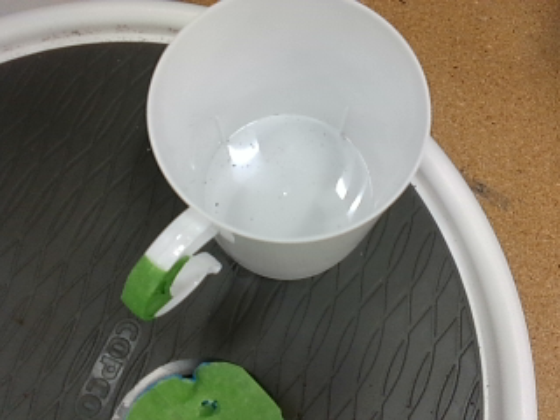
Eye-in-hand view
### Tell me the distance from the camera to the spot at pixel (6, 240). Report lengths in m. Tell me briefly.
0.208 metres, roughly.

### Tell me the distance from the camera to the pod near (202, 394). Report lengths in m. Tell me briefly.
0.159 metres, roughly.

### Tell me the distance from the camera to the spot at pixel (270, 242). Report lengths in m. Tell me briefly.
0.129 metres, roughly.

